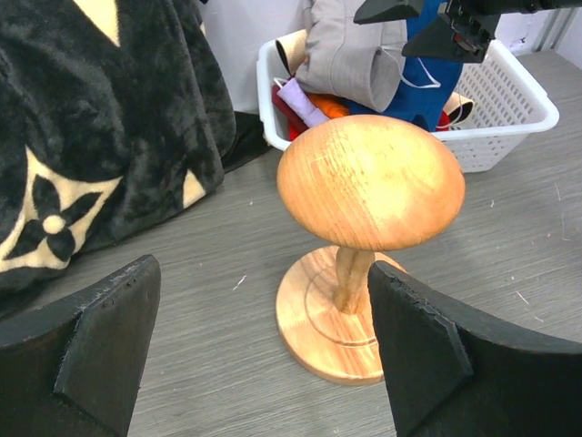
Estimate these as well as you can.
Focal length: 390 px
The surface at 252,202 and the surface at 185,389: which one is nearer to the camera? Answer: The surface at 185,389.
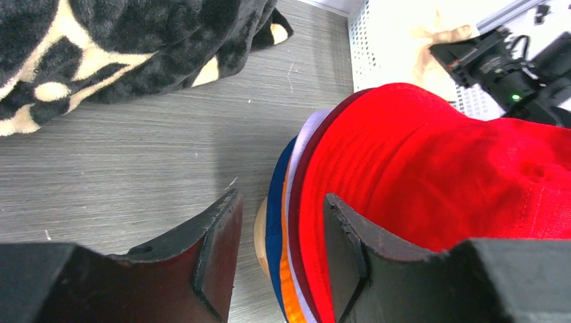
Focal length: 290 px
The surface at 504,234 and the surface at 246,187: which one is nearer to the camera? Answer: The surface at 504,234.
